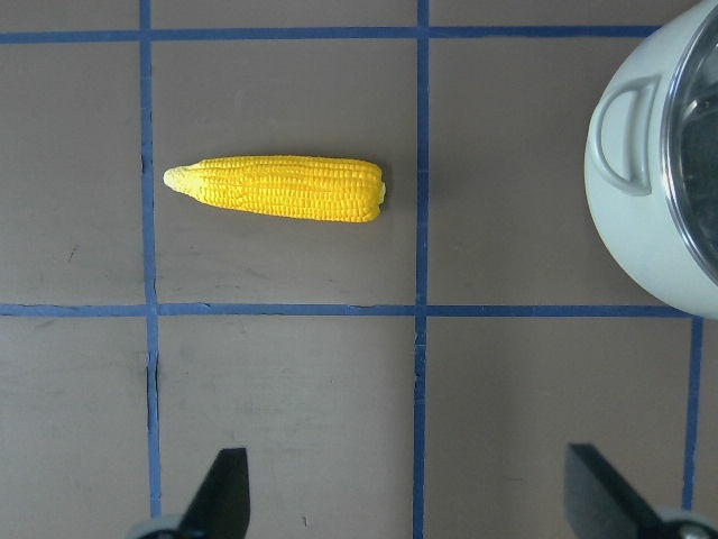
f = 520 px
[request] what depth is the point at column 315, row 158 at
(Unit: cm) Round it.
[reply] 42
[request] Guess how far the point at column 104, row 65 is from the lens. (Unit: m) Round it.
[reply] 0.45
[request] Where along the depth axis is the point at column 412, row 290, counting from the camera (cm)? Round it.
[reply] 45
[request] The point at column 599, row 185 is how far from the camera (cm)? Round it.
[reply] 41
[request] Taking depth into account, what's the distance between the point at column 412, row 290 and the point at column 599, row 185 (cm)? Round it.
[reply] 17
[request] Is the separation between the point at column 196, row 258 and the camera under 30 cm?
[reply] No
